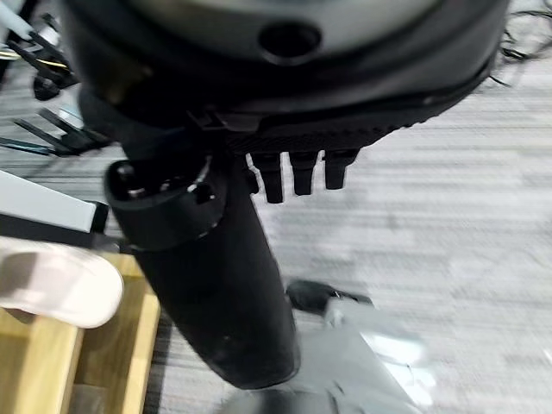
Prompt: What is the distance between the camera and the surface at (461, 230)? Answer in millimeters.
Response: Around 579 millimeters.

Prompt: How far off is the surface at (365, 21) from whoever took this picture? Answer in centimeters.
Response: I'd say 4.0 centimeters.

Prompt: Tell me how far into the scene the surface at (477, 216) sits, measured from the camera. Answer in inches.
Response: 22.8 inches.

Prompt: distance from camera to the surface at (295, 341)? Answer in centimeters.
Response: Maybe 11.1 centimeters.

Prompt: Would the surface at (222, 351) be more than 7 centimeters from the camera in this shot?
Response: Yes.

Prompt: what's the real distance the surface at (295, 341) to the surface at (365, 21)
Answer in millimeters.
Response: Just about 110 millimeters.

